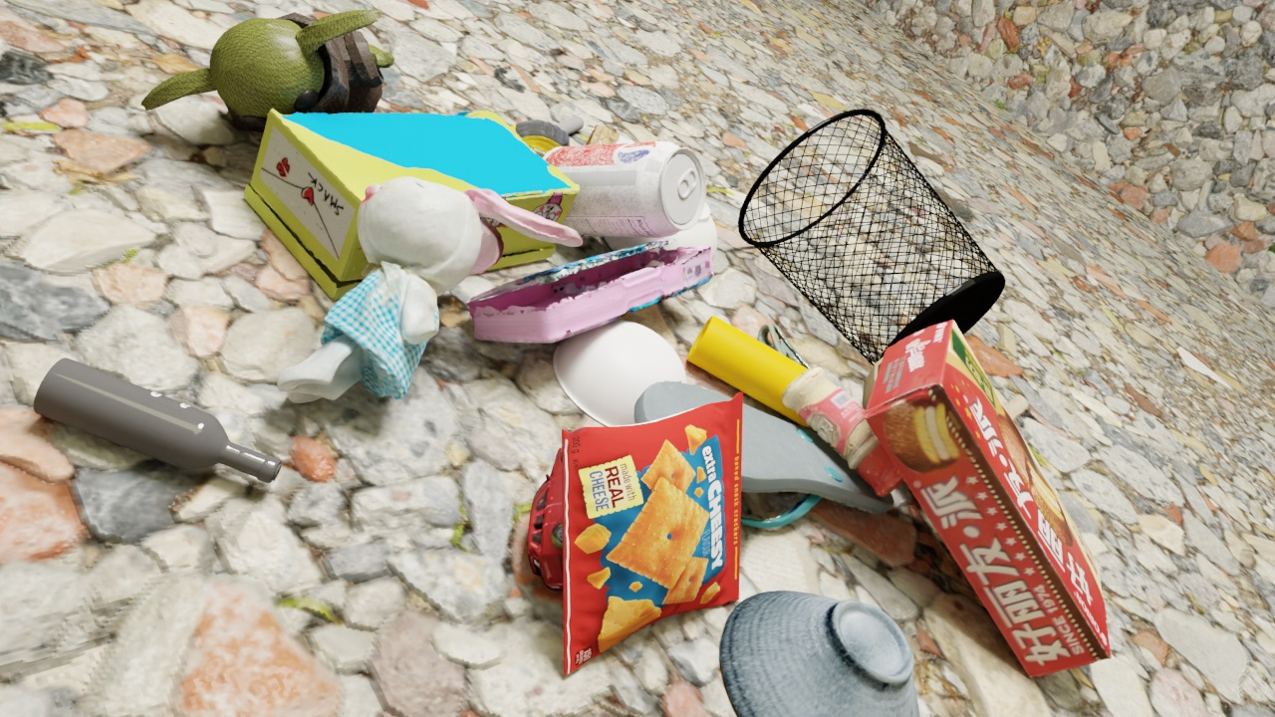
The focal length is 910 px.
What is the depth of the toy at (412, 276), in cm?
56.0
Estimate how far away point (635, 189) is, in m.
0.74
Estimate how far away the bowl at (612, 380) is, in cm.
67.6
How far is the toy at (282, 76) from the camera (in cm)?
68.1
